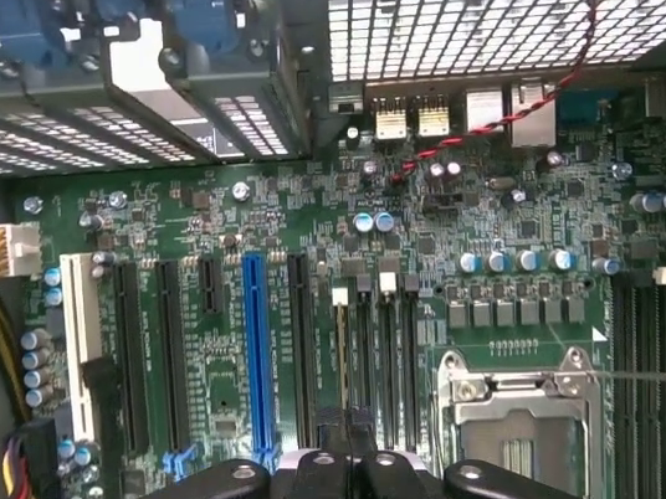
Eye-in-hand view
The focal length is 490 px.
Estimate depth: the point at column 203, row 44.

Approximately 11 centimetres

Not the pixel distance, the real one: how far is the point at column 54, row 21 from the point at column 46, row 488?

Approximately 21 centimetres

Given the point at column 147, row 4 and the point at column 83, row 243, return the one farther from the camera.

The point at column 83, row 243

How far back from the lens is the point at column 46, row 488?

Approximately 22 centimetres

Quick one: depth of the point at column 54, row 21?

Approximately 11 centimetres

